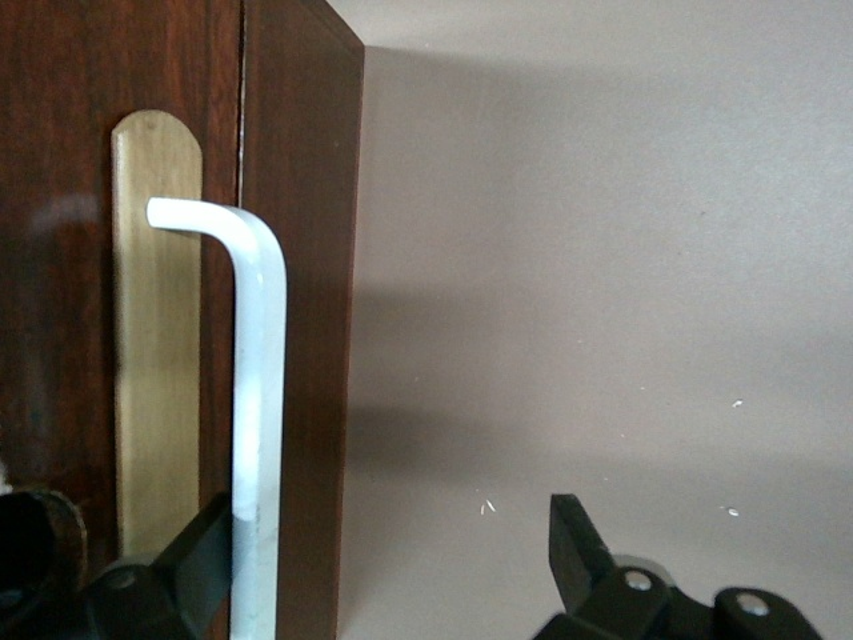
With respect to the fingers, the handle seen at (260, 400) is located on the left.
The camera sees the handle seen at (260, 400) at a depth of 5.2 inches.
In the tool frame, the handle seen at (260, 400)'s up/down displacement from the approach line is 1.8 inches up.
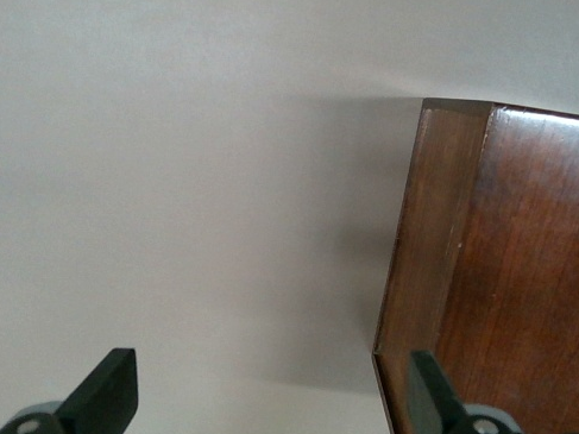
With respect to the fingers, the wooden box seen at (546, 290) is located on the right.
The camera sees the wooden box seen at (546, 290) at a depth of 14.8 inches.
